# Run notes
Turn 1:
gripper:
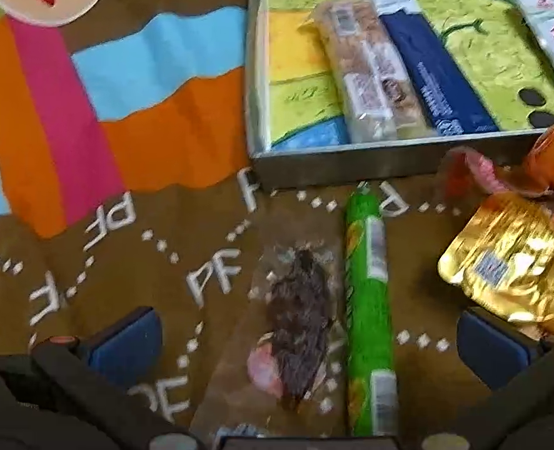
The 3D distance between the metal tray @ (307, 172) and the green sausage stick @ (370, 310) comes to 9.2 cm.
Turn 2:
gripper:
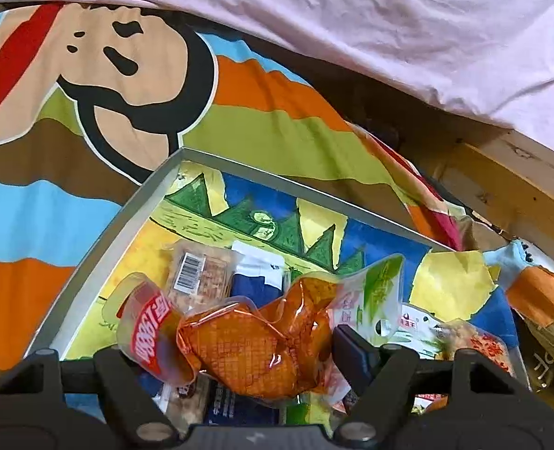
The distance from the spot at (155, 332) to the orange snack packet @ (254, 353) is 4.0 cm.
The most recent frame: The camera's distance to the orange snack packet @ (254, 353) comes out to 13.1 cm.
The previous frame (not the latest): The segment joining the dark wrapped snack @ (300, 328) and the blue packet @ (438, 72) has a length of 19.2 cm.
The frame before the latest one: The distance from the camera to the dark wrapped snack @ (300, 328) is 18.7 cm.
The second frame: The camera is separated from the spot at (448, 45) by 45.2 cm.
